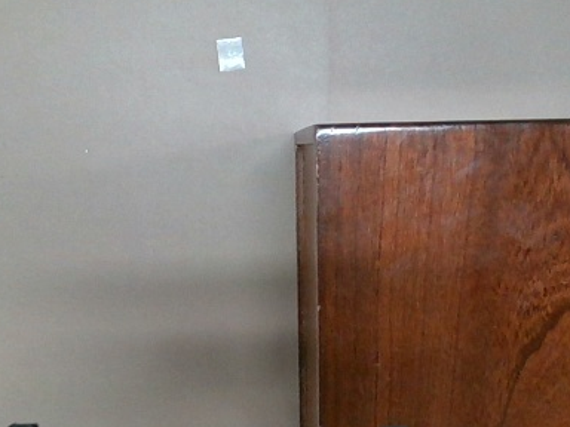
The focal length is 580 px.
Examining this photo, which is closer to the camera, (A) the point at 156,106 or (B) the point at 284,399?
(A) the point at 156,106

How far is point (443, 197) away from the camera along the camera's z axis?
356 millimetres

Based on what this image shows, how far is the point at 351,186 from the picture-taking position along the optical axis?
0.351m

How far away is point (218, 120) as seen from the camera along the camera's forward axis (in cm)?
54.8

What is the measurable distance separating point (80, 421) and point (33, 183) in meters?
0.249

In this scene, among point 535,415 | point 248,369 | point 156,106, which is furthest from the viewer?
point 248,369

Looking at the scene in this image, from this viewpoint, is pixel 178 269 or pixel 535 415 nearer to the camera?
pixel 535 415

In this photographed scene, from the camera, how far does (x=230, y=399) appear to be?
58.1cm

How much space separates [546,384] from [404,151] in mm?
176

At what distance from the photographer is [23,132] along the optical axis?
1.766ft

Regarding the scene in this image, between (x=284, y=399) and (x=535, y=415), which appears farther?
(x=284, y=399)

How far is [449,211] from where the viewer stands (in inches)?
14.06

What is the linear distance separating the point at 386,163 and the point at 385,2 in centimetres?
25.8

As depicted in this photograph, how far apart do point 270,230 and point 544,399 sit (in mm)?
279

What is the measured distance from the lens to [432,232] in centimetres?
35.8

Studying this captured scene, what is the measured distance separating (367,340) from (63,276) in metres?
0.334

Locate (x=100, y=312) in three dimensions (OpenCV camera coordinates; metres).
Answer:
(-0.185, 0.099, 0.563)

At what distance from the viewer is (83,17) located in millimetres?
530

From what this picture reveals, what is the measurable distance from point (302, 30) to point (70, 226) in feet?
0.956

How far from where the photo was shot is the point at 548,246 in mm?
364

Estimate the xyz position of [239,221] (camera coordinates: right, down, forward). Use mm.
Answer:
(-45, 8, 561)

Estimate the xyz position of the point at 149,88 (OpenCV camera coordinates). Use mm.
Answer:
(-130, -119, 541)

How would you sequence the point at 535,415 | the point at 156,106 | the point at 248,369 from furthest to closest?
the point at 248,369
the point at 156,106
the point at 535,415
